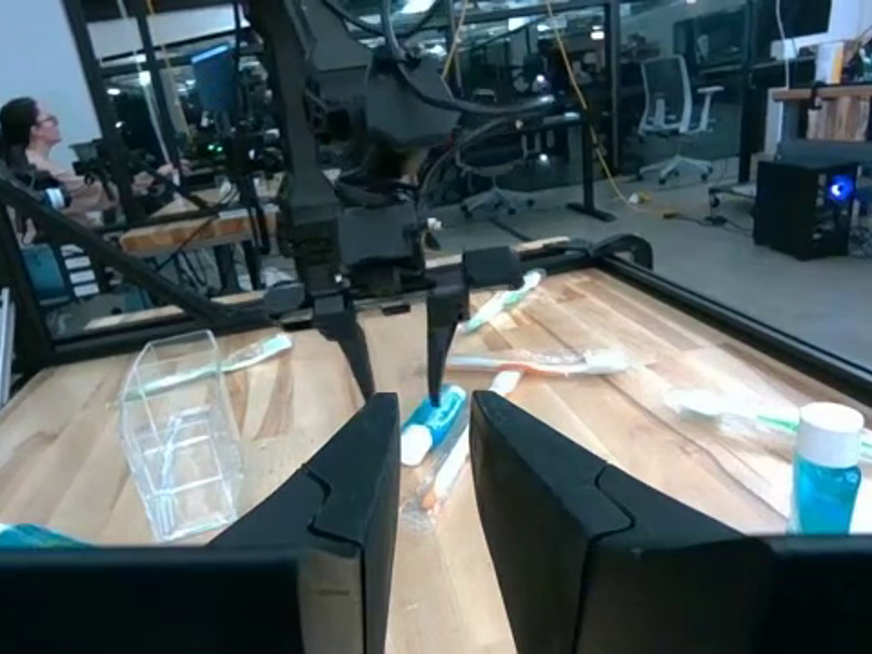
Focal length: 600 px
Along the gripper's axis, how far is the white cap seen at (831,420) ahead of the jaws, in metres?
0.124 metres
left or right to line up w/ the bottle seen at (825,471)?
right
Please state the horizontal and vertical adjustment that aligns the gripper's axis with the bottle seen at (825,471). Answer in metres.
right by 0.172 metres and down by 0.089 metres
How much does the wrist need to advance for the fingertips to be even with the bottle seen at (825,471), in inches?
4.5 inches
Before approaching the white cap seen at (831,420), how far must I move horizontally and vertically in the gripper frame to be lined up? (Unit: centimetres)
right by 17.6 centimetres and down by 7.0 centimetres
